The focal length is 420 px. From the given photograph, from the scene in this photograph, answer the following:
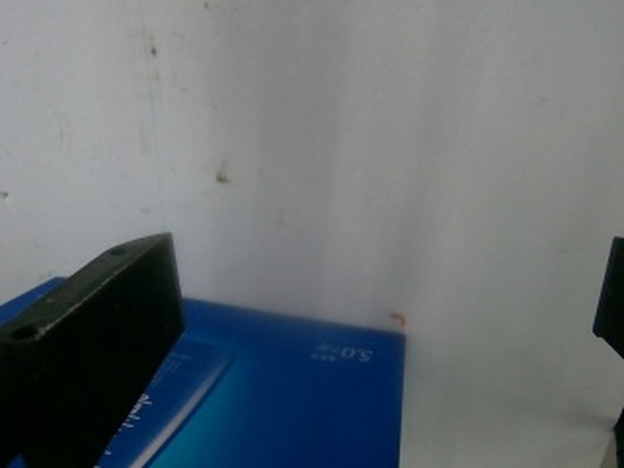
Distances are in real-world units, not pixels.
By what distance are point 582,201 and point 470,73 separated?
0.293 feet

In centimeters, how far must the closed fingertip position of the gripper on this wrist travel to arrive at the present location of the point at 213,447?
12.7

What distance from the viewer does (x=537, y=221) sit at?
220mm

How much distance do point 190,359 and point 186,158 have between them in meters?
0.11

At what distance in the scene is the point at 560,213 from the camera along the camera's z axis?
215 millimetres

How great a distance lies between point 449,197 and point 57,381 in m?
0.20

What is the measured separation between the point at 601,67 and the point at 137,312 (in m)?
0.22

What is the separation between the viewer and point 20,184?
0.944ft

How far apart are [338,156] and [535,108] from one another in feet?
0.34

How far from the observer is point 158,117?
0.25m

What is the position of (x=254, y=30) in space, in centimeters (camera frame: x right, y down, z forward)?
(-2.9, -10.4, 21.9)

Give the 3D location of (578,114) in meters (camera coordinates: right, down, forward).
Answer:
(0.131, -0.059, 0.197)

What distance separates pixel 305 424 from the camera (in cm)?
19.7

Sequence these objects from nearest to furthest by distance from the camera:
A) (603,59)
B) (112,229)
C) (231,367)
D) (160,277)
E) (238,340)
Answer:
1. (160,277)
2. (603,59)
3. (231,367)
4. (238,340)
5. (112,229)

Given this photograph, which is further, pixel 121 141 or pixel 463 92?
pixel 121 141

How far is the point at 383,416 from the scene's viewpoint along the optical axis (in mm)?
201

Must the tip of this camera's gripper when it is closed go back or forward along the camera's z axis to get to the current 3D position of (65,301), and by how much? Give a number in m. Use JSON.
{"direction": "back", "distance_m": 0.045}

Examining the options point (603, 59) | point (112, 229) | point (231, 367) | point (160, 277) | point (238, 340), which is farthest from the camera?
point (112, 229)

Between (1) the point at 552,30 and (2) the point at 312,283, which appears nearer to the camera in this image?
(1) the point at 552,30

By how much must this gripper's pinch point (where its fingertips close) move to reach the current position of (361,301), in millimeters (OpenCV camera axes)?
(12, 34, 148)

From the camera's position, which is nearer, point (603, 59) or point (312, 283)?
point (603, 59)

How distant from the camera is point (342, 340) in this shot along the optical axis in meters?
0.25

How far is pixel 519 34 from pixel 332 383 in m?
0.20

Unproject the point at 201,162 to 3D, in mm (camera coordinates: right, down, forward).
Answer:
(-63, -41, 252)

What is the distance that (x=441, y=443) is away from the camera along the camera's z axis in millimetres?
289

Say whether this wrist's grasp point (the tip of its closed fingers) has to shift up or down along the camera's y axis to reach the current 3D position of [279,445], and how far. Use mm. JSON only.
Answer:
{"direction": "down", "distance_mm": 85}

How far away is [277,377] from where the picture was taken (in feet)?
0.74
